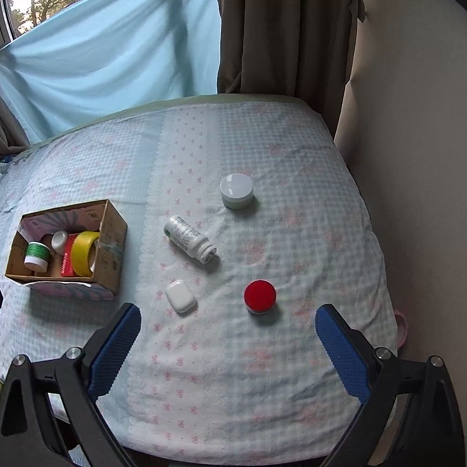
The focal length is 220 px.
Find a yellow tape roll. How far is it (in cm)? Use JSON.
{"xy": [84, 240], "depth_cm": 35.2}
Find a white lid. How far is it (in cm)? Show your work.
Pixel: (236, 188)
Opposite edges: (220, 189), (252, 186)
Apparent span = √((252 − 220)² + (189 − 186)²) = 32 px
Real span ≈ 6.6 cm
Distance = focal length × real span ÷ apparent span = 220 × 6.6 ÷ 32 = 45.4 cm
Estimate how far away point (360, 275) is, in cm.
37.7
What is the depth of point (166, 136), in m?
0.586
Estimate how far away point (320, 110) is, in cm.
69.7
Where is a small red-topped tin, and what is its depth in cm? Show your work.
Pixel: (260, 292)
Opposite edges: (259, 279), (259, 314)
Apparent span = 314 − 279 = 35 px
Real span ≈ 5.6 cm
Distance = focal length × real span ÷ apparent span = 220 × 5.6 ÷ 35 = 35.2 cm
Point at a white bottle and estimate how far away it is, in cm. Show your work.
Pixel: (196, 245)
Opposite edges: (182, 248), (197, 231)
Apparent span = √((197 − 182)² + (248 − 231)²) = 23 px
Real span ≈ 4.2 cm
Distance = focal length × real span ÷ apparent span = 220 × 4.2 ÷ 23 = 40.2 cm
